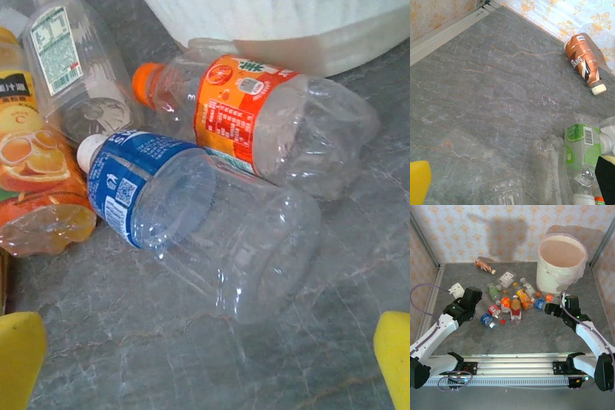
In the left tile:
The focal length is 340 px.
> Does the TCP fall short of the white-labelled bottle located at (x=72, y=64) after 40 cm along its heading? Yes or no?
no
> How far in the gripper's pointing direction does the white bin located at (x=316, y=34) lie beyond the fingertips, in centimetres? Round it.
approx. 12 cm
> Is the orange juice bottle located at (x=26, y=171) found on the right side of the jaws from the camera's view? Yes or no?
no
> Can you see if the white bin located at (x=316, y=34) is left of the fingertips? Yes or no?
no
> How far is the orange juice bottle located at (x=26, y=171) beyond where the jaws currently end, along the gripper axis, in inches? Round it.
approx. 5 in
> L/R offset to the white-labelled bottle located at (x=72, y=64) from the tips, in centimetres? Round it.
left by 9 cm
